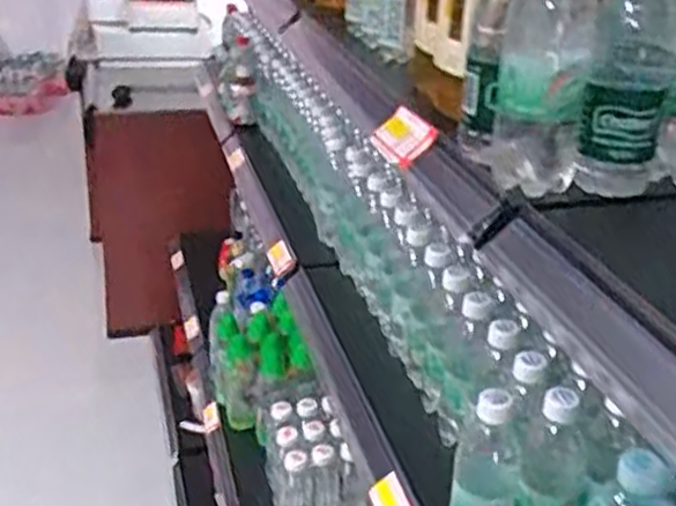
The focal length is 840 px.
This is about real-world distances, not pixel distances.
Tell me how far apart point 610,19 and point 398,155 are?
0.227 metres

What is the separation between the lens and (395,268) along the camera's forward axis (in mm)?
1075

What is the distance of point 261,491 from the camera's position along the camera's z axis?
5.251ft

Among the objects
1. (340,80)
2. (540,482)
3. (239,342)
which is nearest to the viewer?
(540,482)

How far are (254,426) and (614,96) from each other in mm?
1361

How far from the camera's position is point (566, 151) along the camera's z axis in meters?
0.575

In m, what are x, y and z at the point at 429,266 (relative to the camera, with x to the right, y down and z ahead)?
(0.107, 0.016, 0.980)

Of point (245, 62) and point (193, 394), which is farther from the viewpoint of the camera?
point (193, 394)

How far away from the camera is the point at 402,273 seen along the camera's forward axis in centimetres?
105.3

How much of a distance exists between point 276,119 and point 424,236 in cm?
78.6

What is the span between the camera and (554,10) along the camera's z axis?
54.9 centimetres

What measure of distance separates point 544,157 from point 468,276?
0.341 metres

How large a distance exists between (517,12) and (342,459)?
1.101 metres

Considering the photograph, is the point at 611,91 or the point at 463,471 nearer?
the point at 611,91

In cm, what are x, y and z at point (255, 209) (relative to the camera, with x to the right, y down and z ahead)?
(-20.5, -10.9, 210.2)

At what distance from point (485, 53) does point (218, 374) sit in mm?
1371

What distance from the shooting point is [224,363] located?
5.977 ft

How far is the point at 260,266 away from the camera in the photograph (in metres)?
1.969

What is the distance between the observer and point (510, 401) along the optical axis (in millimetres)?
720

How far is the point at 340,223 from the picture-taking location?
4.321ft

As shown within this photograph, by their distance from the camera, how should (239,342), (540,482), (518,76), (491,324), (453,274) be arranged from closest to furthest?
(518,76)
(540,482)
(491,324)
(453,274)
(239,342)

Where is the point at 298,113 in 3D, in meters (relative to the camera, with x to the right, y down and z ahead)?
(-0.071, -0.253, 1.517)

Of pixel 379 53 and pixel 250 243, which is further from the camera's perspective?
pixel 250 243
